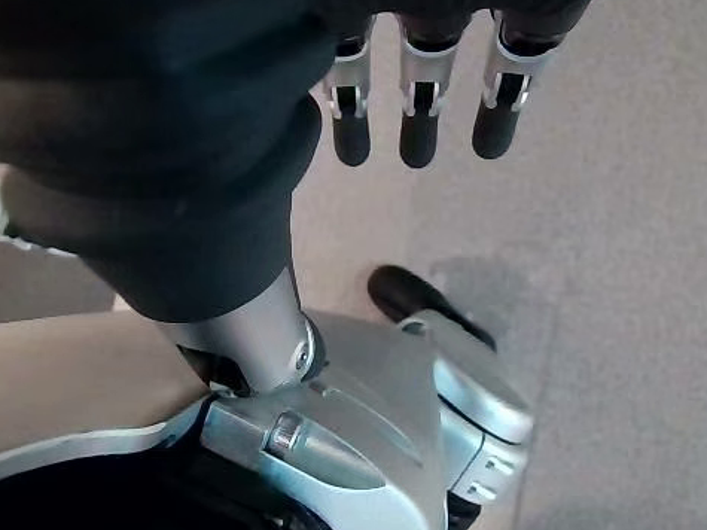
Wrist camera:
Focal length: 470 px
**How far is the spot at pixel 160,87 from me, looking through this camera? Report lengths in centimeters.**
6 cm

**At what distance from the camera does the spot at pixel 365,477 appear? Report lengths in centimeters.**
13 cm

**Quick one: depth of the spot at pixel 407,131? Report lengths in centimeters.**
22 cm

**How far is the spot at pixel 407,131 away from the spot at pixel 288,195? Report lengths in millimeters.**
153 mm

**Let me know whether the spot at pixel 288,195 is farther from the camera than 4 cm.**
Yes

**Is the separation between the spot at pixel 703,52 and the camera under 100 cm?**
Yes

